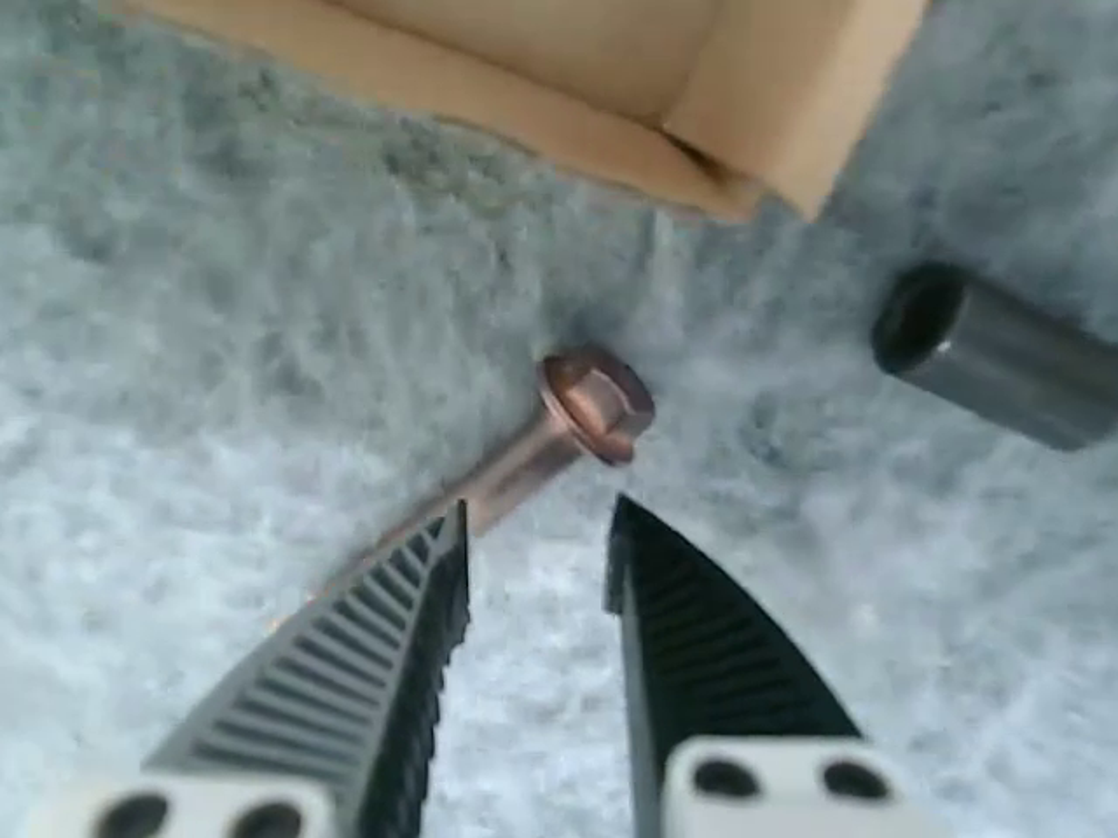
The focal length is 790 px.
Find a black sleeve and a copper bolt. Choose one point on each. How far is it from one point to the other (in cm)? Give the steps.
Black sleeve: pixel (996, 358), depth ≈ 11.9 cm
Copper bolt: pixel (570, 428), depth ≈ 12.5 cm
Gap across the image ≈ 6.5 cm
Depth gap = 12.5 - 11.9 = 0.6 cm
Straight-line distance = √(gap across the image² + depth gap²) = √(6.5² + 0.6²) = 6.5 cm
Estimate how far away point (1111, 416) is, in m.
0.123
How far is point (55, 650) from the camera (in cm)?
15.3
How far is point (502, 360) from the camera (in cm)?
13.1
